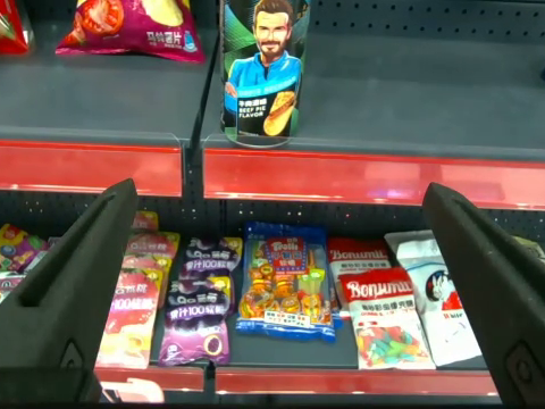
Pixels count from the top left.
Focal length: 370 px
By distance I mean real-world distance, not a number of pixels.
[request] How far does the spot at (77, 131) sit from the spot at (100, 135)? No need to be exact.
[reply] Around 0.02 meters.
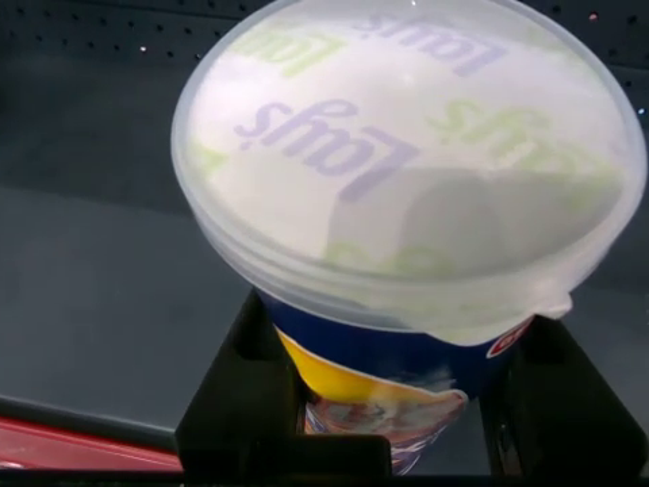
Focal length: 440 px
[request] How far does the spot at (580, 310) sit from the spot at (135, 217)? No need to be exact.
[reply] Around 0.31 meters.
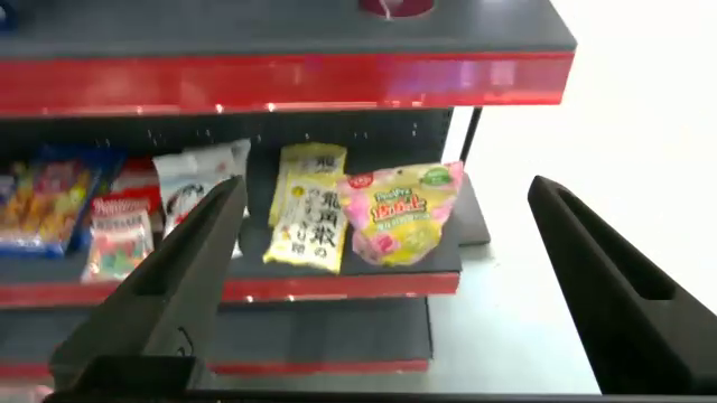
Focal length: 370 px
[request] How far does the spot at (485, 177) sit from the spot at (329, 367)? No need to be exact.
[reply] Around 0.92 meters.
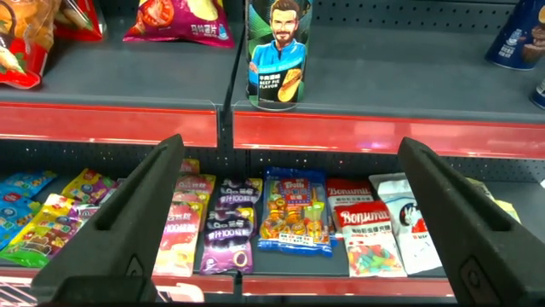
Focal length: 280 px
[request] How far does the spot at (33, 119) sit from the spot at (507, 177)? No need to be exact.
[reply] Around 1.13 meters.
